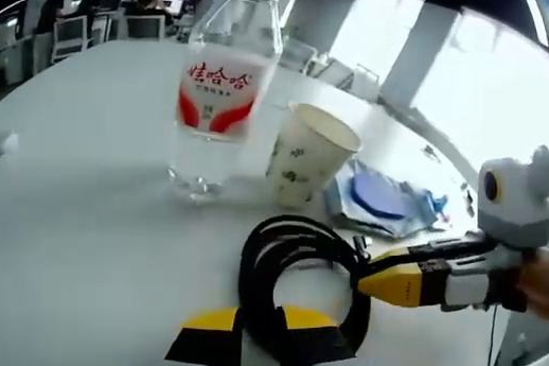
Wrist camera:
**The white paper cup is the target. Does the bottle need to go farther from the camera or closer to it to reach it? Answer with one word.**
Farther.

**Ignoring horizontal offset, is the bottle down or up from the white paper cup in the frame?**
Up.

**Is a gripper opening of 9 centimeters too small to fit around the white paper cup? True or false?**
False.

